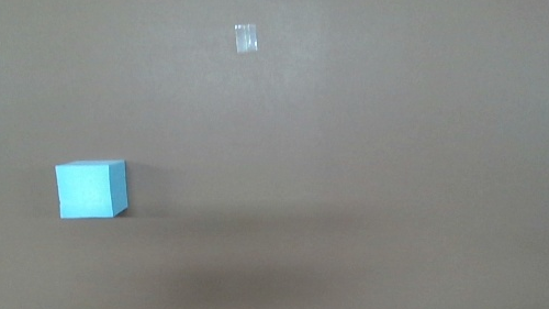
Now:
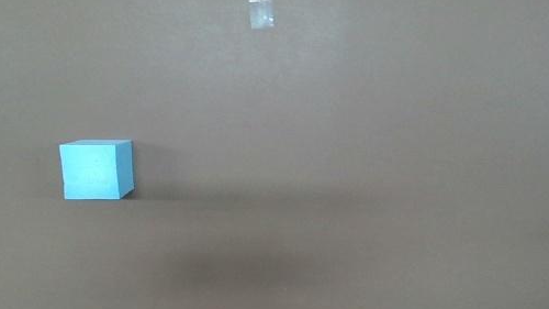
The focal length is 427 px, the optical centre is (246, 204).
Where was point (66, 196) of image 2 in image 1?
[62, 215]
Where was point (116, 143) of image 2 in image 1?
[110, 163]
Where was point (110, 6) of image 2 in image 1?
[103, 34]
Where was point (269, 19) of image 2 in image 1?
[254, 43]
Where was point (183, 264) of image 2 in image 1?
[177, 279]
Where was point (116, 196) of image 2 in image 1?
[111, 214]
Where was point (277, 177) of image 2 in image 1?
[265, 193]
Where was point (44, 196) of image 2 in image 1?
[41, 215]
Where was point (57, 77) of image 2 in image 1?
[53, 102]
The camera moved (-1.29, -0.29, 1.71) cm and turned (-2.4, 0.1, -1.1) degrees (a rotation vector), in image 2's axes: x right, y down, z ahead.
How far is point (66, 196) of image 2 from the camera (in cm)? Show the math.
In image 1: (62, 215)
Lens distortion: small
With the camera's turn undone = (62, 215) rotated by (2.4, -0.1, 1.1) degrees = (61, 194)
Shift in x = 61 - 66 = -5 px, too small to triangulate
Depth ≈ 46.8 cm
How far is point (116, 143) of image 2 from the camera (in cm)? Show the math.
In image 1: (110, 163)
Lens distortion: small
With the camera's turn undone = (110, 163) rotated by (2.4, -0.1, 1.1) degrees = (109, 142)
Shift in x = 109 - 116 = -7 px, too small to triangulate
Depth ≈ 47.3 cm
